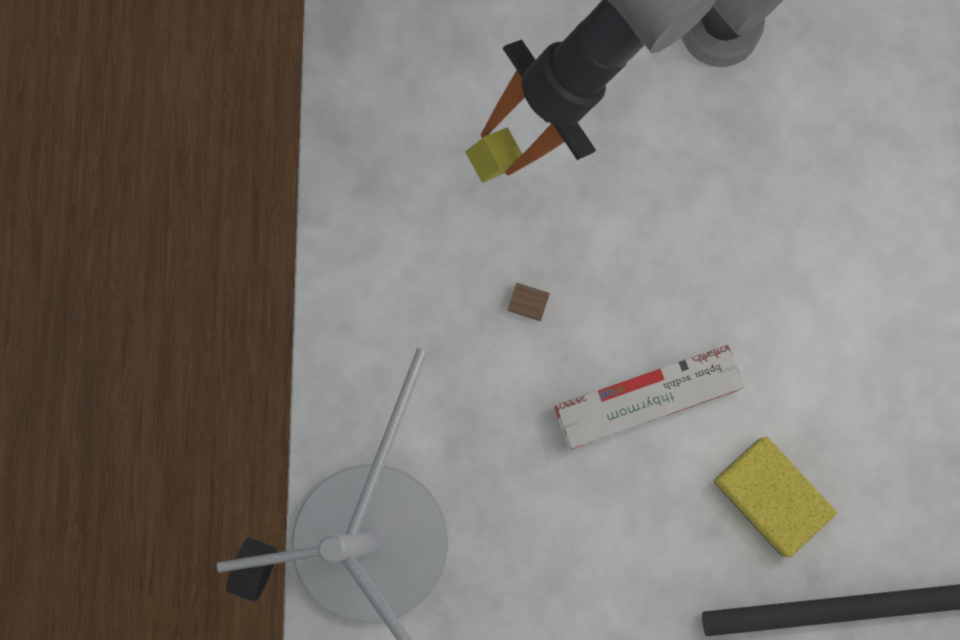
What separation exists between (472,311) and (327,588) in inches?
12.63

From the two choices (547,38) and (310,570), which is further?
(547,38)

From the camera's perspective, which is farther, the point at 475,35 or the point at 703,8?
the point at 475,35

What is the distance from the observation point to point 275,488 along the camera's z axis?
2218mm

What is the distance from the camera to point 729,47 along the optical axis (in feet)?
4.477

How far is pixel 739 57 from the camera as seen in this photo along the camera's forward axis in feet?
4.507

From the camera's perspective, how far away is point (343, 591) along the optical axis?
1.299 m

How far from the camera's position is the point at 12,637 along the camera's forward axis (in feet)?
7.155

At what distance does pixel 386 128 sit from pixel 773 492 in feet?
1.827

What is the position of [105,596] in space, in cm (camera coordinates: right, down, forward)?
(-63.7, 47.0, 219.1)

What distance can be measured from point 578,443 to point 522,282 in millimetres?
184

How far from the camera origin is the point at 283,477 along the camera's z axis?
87.43 inches

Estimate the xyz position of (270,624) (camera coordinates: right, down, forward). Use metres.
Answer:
(-0.355, 0.516, 2.182)

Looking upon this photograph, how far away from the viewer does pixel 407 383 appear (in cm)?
110.0

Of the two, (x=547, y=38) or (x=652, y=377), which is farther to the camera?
(x=547, y=38)

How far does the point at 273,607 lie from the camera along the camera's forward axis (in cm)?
218.6

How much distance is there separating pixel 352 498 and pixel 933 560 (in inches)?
23.48
